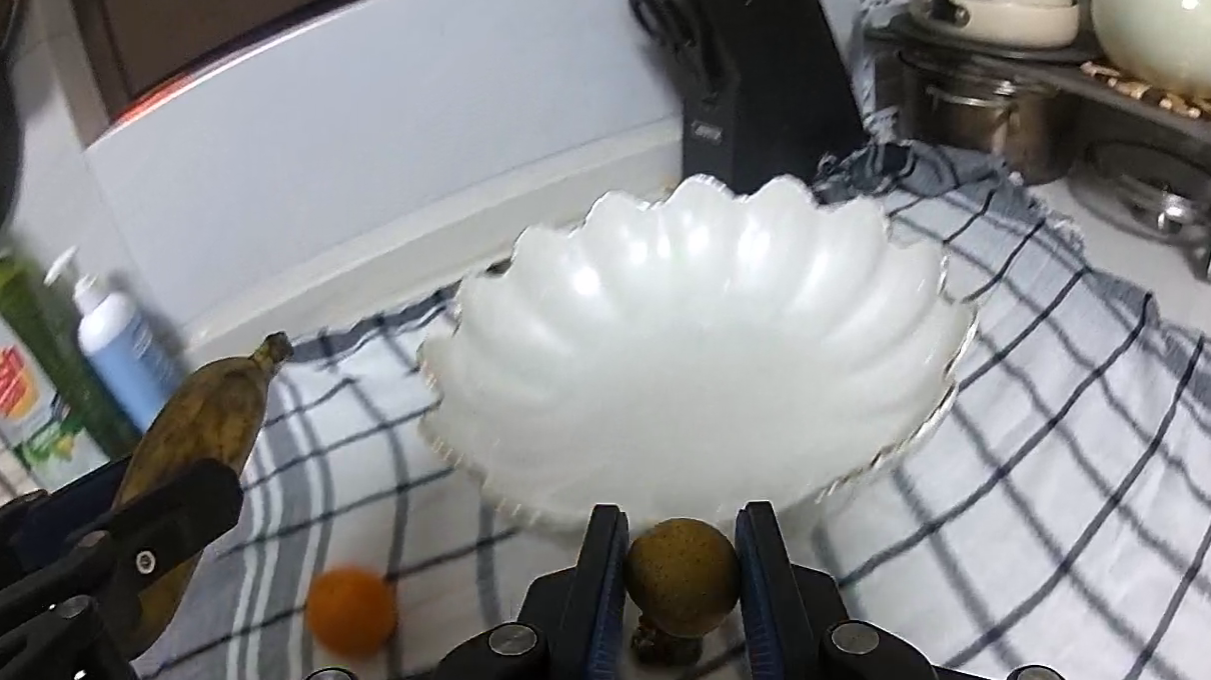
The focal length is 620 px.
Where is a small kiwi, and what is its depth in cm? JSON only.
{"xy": [684, 577], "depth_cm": 10.7}
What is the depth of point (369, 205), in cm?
46.9
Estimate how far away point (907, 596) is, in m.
0.243
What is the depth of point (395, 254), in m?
0.488
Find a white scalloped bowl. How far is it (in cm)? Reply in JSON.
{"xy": [707, 351], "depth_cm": 38.2}
